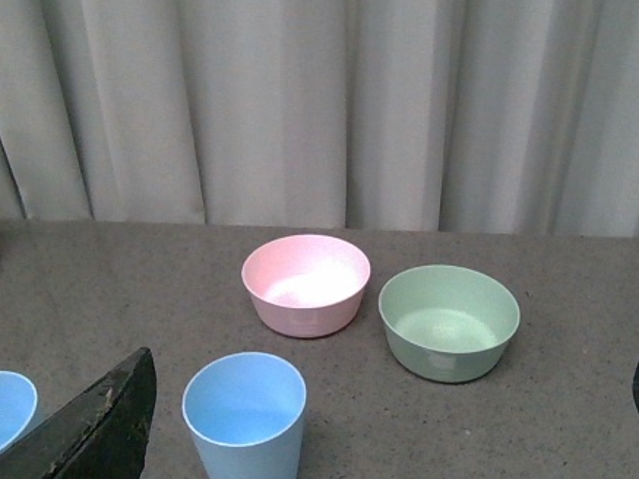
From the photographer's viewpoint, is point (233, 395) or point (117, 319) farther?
point (117, 319)

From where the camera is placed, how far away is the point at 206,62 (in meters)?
0.62

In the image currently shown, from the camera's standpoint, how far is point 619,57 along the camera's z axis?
61.0 centimetres

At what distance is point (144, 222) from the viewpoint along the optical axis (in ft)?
2.38

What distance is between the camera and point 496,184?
684 mm

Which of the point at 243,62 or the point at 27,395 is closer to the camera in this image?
the point at 27,395

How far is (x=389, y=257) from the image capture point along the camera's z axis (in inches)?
25.55

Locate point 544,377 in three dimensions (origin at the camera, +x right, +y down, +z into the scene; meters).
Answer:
(0.189, 0.116, 0.482)

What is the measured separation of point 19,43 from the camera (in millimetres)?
590

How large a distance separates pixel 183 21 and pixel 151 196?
0.21 meters

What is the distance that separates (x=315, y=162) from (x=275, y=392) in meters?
0.32

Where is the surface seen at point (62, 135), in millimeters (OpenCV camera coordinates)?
(-291, -119, 664)

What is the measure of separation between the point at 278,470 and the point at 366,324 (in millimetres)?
207

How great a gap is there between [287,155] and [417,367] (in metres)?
0.29

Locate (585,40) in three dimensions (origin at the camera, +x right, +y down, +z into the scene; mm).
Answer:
(288, -216, 615)

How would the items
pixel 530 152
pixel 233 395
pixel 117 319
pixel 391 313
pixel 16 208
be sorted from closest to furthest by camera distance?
pixel 233 395 → pixel 391 313 → pixel 117 319 → pixel 530 152 → pixel 16 208

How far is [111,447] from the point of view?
0.274 ft

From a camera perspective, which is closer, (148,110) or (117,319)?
(117,319)

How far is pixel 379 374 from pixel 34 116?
46.1cm

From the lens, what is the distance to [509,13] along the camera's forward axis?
23.23 inches

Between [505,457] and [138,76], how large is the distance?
1.625 feet

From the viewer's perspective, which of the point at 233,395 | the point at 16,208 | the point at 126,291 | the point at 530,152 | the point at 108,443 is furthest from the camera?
the point at 16,208

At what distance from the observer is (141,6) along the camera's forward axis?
56.7cm
